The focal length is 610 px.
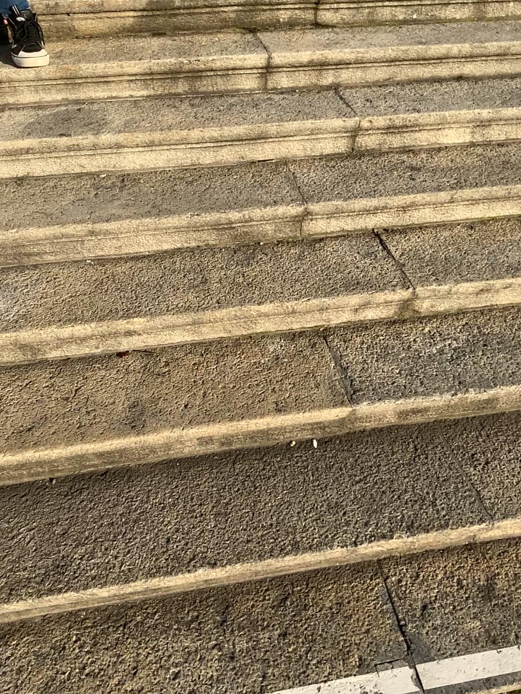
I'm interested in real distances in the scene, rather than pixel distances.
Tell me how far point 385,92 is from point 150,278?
1156 mm

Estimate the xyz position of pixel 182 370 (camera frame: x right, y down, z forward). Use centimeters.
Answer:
(-22, 6, 169)

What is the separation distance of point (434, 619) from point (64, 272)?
4.49 ft

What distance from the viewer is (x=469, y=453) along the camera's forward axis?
1.63 meters

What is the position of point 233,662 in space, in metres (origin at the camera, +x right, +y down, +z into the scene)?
(-0.06, 0.69, 1.34)

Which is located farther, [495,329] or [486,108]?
[486,108]

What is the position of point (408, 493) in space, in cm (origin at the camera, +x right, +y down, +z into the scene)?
(37, 36, 152)

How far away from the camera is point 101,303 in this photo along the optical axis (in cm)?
171

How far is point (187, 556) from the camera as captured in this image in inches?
54.7

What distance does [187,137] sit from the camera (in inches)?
79.1

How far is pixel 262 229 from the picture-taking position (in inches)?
74.1

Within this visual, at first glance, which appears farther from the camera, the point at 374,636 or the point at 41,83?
the point at 41,83

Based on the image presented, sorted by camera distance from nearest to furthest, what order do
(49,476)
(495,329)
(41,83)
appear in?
(49,476) → (495,329) → (41,83)

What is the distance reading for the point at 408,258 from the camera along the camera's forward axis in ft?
6.14

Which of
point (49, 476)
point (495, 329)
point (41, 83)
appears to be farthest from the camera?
point (41, 83)

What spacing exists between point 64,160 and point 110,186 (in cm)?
16

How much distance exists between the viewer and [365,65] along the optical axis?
2.21 m

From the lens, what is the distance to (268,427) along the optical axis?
1.57m

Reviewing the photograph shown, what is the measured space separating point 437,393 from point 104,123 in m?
1.39

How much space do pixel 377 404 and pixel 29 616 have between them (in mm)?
982

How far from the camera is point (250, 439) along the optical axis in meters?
1.60

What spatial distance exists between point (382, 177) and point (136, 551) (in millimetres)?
1372

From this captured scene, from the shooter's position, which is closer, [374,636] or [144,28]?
[374,636]
